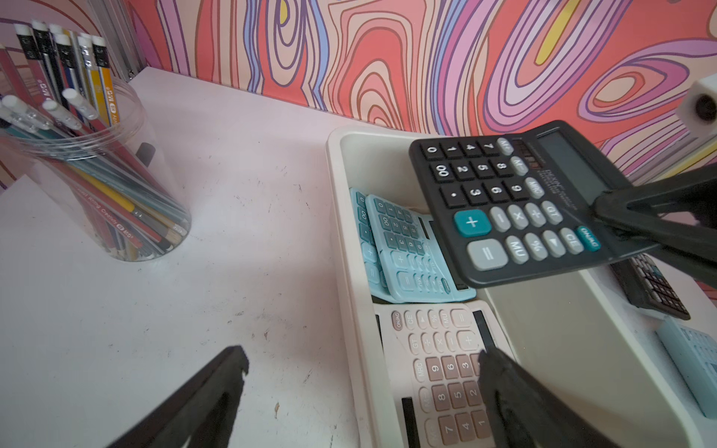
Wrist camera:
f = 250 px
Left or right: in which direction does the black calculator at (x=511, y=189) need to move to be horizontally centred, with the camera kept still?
left
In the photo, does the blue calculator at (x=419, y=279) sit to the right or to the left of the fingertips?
right
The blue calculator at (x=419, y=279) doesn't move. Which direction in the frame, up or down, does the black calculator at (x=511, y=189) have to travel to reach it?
down
